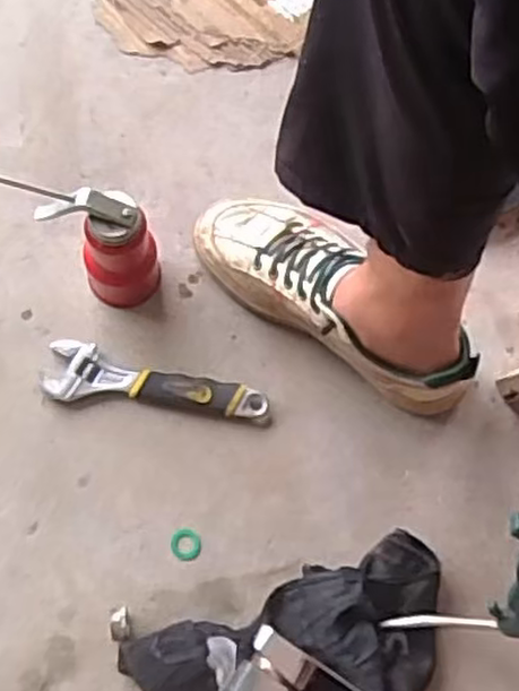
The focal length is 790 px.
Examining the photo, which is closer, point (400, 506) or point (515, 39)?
point (515, 39)

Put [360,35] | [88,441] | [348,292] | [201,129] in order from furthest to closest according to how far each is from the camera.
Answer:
[201,129], [88,441], [348,292], [360,35]

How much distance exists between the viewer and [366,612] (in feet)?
2.00

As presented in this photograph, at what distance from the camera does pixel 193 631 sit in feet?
1.96

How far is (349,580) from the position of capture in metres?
0.61

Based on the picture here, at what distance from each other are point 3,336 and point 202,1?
1.309 ft

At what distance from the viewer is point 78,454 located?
25.91 inches

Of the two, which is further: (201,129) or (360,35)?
(201,129)

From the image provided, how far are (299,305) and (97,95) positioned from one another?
1.004ft

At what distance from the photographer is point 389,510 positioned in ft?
2.21

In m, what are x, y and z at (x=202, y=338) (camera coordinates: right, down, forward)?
(-0.050, -0.007, 0.694)

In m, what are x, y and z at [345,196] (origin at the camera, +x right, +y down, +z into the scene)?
(0.057, -0.099, 0.519)

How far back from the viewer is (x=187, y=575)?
0.65 meters

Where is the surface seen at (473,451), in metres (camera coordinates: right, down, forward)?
(0.179, 0.088, 0.692)

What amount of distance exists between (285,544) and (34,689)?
0.726 ft

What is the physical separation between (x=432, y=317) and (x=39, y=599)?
14.76 inches

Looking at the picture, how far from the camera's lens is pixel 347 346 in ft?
2.09

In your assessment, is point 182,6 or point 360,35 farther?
point 182,6

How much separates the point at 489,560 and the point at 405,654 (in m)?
0.11

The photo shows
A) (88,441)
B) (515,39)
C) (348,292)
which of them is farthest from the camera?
(88,441)

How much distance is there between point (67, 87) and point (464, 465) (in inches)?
20.13

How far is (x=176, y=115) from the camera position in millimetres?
754

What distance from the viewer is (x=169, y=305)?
2.300ft
